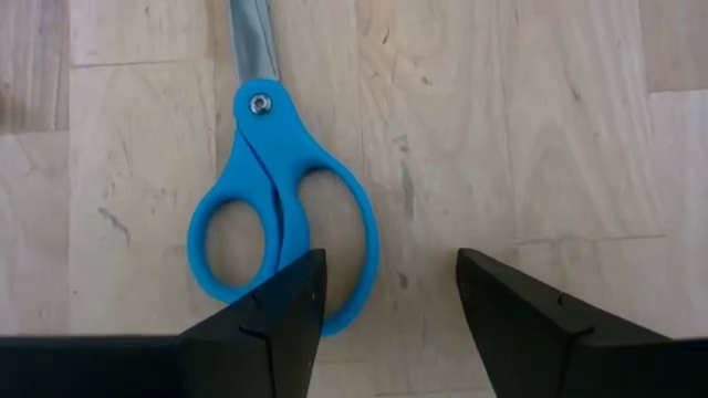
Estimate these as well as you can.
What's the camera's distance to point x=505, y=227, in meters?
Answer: Approximately 0.110 m
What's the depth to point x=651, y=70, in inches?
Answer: Approximately 4.5 in
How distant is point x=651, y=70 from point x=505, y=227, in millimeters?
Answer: Approximately 70 mm
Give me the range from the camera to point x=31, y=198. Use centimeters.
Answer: Approximately 11.3 cm
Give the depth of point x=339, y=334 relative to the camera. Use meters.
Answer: Approximately 0.108 m
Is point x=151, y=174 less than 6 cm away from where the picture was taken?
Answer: No
